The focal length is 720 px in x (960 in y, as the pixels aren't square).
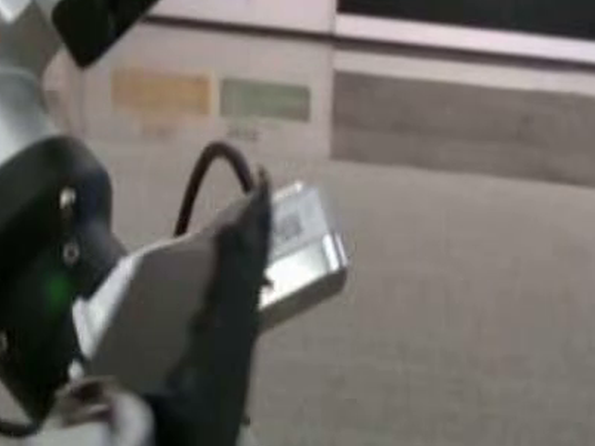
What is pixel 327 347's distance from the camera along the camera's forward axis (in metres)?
1.34

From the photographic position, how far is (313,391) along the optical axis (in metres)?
1.20

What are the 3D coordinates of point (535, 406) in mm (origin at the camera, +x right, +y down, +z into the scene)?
(403, 234, 1169)

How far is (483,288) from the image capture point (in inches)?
64.31

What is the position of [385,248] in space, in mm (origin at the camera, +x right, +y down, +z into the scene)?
(230, 49, 1828)

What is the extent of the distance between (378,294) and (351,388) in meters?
0.39

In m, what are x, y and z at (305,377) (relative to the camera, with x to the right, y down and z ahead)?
(0.018, 0.201, 1.251)

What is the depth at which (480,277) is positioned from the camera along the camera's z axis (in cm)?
169.0

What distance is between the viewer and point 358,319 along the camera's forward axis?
146.6 centimetres

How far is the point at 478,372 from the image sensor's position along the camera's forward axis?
50.10 inches

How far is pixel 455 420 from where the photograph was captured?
113.0 cm

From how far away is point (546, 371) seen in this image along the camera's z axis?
1.27 metres

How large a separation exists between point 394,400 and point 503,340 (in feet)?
1.09

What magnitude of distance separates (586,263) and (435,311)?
0.56 metres

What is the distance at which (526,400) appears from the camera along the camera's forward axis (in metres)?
1.19
